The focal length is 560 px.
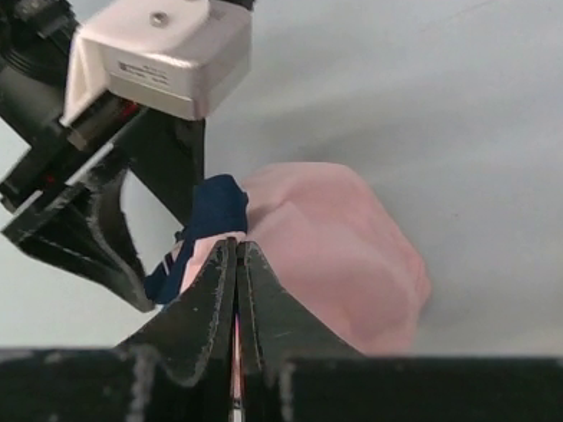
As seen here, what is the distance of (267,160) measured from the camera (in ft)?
1.273

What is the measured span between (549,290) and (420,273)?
8.3cm

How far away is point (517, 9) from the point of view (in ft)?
1.290

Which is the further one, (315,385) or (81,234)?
(81,234)

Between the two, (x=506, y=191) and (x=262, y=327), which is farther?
(x=506, y=191)

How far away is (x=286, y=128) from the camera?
1.283 ft

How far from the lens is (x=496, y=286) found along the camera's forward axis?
0.364 meters

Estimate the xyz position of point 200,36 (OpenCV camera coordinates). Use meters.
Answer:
(-0.027, -0.059, 0.186)

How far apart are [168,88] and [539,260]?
27.4cm

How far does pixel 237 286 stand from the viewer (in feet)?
0.360

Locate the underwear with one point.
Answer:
(343,250)

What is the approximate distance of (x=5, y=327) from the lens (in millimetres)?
384

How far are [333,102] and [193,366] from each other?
338 millimetres

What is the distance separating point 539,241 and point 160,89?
27.4cm

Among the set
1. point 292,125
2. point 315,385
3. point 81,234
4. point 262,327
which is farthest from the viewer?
point 292,125

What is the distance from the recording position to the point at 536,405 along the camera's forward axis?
3.4 cm

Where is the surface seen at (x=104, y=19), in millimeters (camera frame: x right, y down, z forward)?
(-61, -66, 187)

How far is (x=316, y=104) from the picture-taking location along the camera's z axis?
393mm
